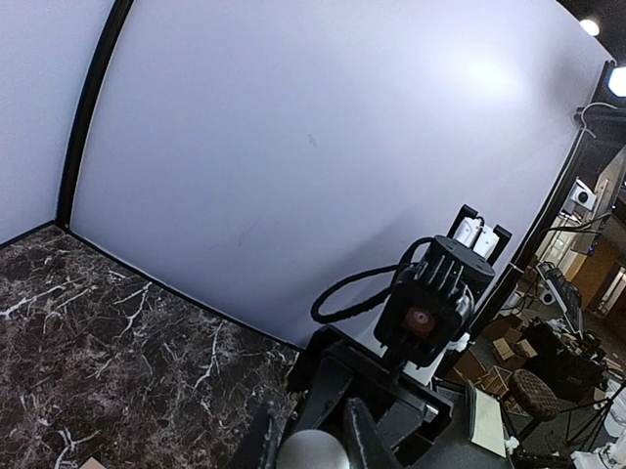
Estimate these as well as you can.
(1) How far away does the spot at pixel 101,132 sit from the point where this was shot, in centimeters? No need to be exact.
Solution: Around 64cm.
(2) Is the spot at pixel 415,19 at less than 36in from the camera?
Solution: Yep.
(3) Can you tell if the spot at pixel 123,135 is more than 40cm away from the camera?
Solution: Yep.
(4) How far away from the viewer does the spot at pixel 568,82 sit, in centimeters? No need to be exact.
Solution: Around 51cm.
